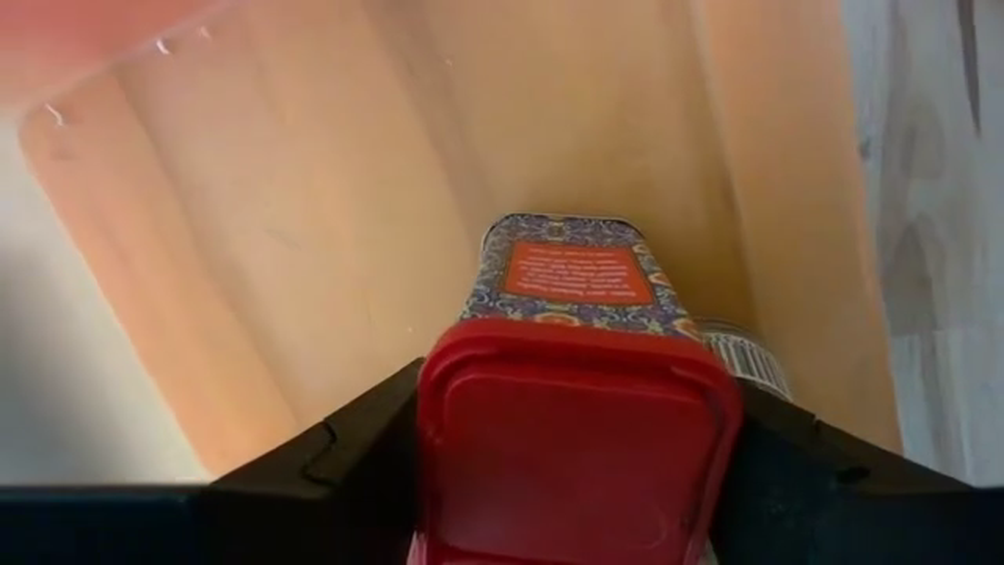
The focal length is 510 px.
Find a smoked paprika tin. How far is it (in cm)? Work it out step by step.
Location: (581, 410)
Edge pixels: (419, 389), (736, 389)
Size in the image = 736 − 419 = 317 px
Actual size ≈ 4.3 cm
Depth = focal length × actual size / size in the image = 510 × 4.3 / 317 = 6.9 cm
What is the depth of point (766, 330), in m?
0.14
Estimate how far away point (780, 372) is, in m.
0.14
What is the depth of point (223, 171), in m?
0.17
